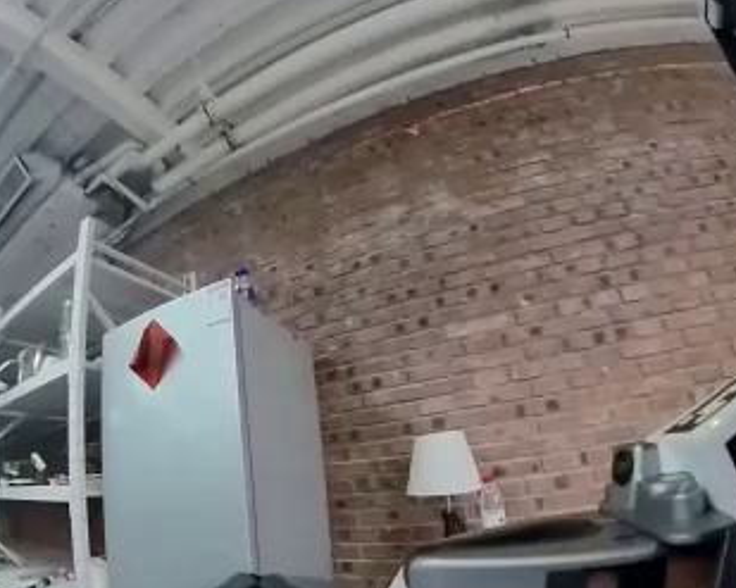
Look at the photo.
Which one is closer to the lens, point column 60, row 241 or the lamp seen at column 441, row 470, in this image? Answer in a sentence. The nearer to the camera, of point column 60, row 241 and the lamp seen at column 441, row 470, is the lamp seen at column 441, row 470.
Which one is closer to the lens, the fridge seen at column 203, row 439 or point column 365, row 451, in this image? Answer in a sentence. The nearer to the camera, of the fridge seen at column 203, row 439 and point column 365, row 451, is the fridge seen at column 203, row 439.
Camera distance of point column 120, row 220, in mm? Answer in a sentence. The range from the camera to point column 120, row 220 is 1843 mm.
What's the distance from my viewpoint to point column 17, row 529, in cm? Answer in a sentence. Measured from the camera, point column 17, row 529 is 140.3 cm away.
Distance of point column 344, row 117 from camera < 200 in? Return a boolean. True
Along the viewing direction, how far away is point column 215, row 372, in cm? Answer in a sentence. The distance from the camera to point column 215, row 372 is 75.8 cm.
